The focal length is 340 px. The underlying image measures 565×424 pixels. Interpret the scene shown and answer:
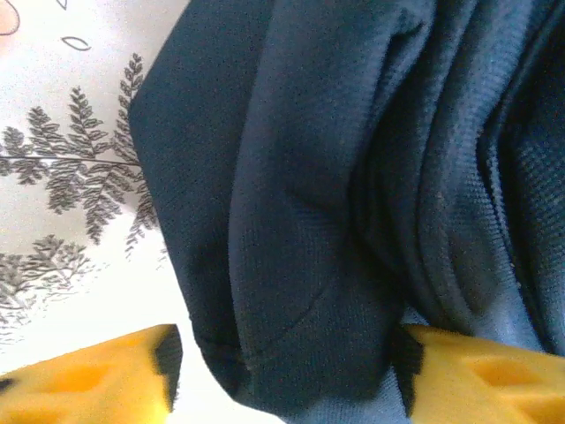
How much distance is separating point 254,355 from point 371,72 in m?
0.067

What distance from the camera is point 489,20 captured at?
0.062 metres

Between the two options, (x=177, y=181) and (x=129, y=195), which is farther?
(x=129, y=195)

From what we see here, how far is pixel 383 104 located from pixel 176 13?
3.31 inches

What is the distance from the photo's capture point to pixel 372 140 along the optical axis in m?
0.073

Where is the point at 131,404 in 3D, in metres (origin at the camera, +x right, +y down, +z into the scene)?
(-0.028, 0.034, 0.061)

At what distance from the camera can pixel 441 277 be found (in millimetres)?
75

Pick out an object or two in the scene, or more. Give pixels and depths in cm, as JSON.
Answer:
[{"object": "student bag", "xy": [335, 177], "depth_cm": 7.3}, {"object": "fern-patterned counter", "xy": [71, 266], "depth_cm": 10.9}]

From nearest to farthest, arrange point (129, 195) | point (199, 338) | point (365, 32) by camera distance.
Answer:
1. point (365, 32)
2. point (199, 338)
3. point (129, 195)

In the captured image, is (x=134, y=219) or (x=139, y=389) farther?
(x=134, y=219)

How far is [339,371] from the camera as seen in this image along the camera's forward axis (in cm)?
8.5

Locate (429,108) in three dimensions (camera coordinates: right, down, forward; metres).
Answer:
(0.028, -0.020, 0.067)

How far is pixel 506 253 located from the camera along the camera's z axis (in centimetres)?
7.4

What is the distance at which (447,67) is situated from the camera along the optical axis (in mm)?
66

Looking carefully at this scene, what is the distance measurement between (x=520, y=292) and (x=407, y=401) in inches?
1.48

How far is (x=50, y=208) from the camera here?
10.2cm

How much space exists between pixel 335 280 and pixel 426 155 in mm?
34

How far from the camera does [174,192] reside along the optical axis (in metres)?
0.093
